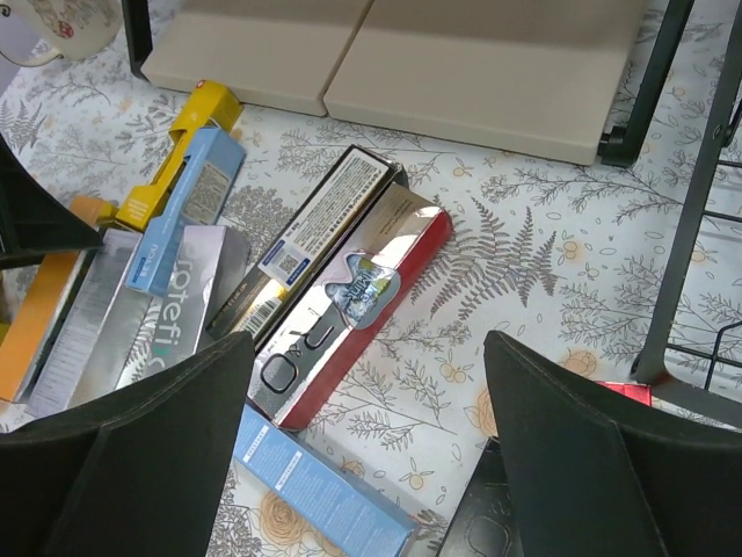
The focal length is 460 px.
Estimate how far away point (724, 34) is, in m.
0.34
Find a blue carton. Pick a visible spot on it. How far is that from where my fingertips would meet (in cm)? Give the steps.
Where the fingertips would meet: pixel (367, 342), depth ≈ 14.9 cm
Blue carton: pixel (212, 161), depth ≈ 40.5 cm
Ahead = object depth - fingertip depth = 40.5 - 14.9 = 25.6 cm
Right of the fingertips ≈ -14.0 cm
Down from the fingertips ≈ -12.8 cm
Total distance = √(ahead² + right² + down²) = √(25.6² + (-14.0)² + (-12.8)²) = 31.9 cm
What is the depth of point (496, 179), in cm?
35.8
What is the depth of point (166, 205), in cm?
39.0
